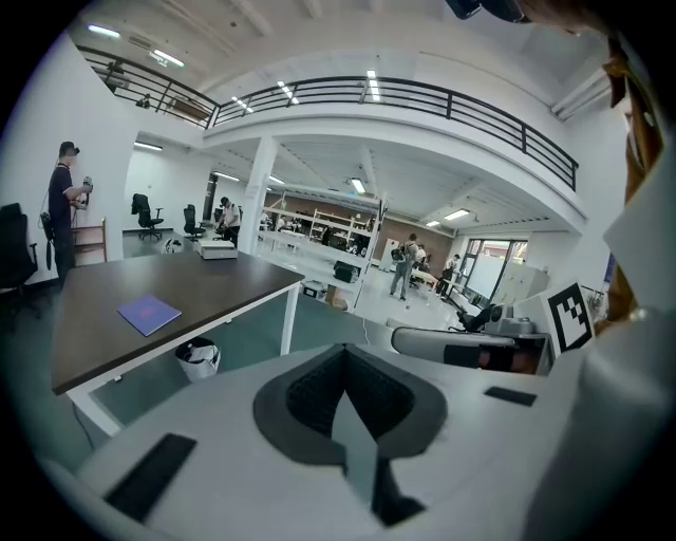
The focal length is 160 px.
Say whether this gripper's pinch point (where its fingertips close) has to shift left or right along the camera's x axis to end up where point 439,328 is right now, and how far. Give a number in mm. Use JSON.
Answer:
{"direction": "right", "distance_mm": 2120}

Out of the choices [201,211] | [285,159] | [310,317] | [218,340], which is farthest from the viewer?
[201,211]

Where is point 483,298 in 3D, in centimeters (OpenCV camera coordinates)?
(441.2, 100.1, 386.0)

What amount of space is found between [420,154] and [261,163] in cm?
243.0

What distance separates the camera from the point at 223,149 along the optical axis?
3.281 metres

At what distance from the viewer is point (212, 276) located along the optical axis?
704mm

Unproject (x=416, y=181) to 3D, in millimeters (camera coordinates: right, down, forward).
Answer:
(1714, -1888, 3093)

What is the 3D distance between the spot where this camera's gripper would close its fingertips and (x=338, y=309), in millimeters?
2265

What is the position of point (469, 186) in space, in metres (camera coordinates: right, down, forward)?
(2.335, -1.432, 2.212)

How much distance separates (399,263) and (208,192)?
742.9 cm

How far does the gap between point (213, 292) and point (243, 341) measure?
37.97 inches

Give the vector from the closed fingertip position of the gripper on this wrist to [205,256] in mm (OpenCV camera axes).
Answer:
(-880, -117, 747)

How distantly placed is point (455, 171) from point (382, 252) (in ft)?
12.661

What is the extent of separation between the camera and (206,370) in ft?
2.319

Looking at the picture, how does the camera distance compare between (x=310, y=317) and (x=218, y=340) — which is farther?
(x=310, y=317)

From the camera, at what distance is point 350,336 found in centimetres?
175.4

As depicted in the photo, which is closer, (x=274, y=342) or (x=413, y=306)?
(x=274, y=342)

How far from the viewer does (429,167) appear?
2.374 meters

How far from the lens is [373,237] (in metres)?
2.009

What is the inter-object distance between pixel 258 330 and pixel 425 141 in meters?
2.906

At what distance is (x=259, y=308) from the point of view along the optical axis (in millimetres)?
1844

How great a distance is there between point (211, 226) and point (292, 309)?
263.93 inches

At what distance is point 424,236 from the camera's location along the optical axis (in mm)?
5232

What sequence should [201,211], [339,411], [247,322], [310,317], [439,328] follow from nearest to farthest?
[339,411]
[247,322]
[310,317]
[439,328]
[201,211]

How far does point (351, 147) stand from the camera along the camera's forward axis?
2.560m

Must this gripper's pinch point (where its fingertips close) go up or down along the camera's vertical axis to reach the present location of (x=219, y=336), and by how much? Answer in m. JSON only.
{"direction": "down", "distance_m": 0.601}

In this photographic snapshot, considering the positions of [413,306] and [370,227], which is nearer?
[370,227]
